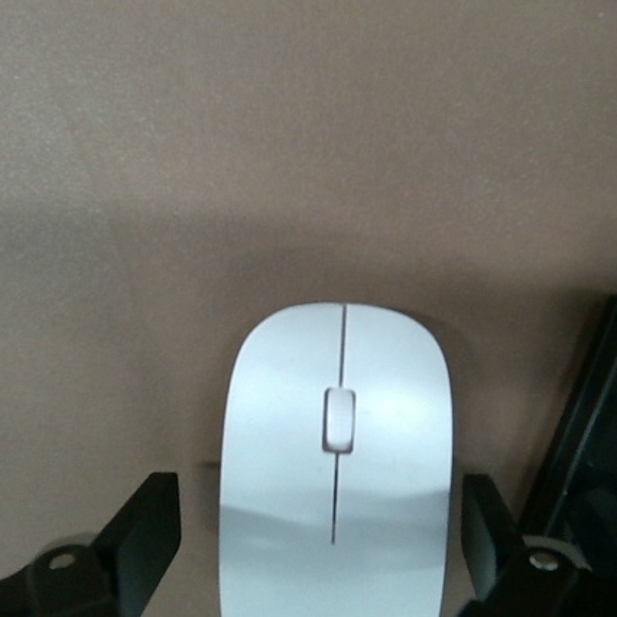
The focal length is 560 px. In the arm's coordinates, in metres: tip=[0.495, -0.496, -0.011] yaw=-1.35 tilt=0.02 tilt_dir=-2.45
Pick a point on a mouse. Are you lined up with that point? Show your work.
Mouse: at (335, 466)
Going straight down, the gripper lands at: (320, 517)
Offset right in the image ≈ 0.006 m
Offset up in the image ≈ 0.027 m
Image right, in the arm's axes = (cos(yaw), sin(yaw)) = (cos(-1.35), sin(-1.35)) = (0.219, -0.976)
Image up, in the arm's axes = (-sin(yaw), cos(yaw)) = (0.976, 0.219)
Move = offset right × image right + offset up × image up = 0.006 × (0.219, -0.976) + 0.027 × (0.976, 0.219) = (0.028, 0.000) m
New position = tip + move = (0.495, -0.496) + (0.028, 0.000) = (0.523, -0.496) m
Length of the move = √(0.028² + 0.000²) = 0.028 m
Lined up (within 0.02 m)? 0.028 ≥ 0.02, so no
